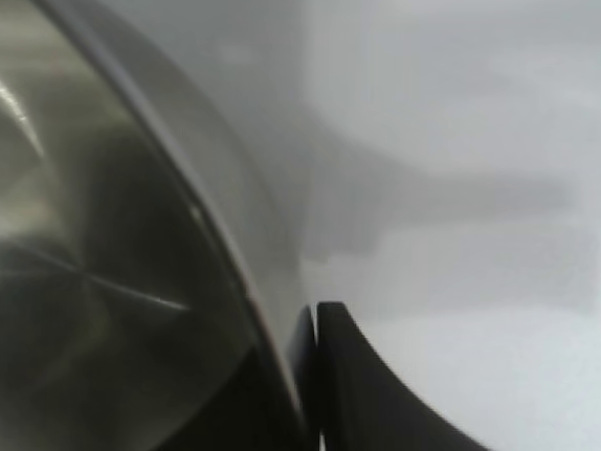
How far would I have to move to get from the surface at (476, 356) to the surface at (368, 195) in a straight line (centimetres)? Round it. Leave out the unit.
5

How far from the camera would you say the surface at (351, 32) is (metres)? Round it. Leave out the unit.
0.15

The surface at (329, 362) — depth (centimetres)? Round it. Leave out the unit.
9

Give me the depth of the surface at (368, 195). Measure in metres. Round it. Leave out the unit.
0.15

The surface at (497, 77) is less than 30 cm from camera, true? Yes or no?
yes

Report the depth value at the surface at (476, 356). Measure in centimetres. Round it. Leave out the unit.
15

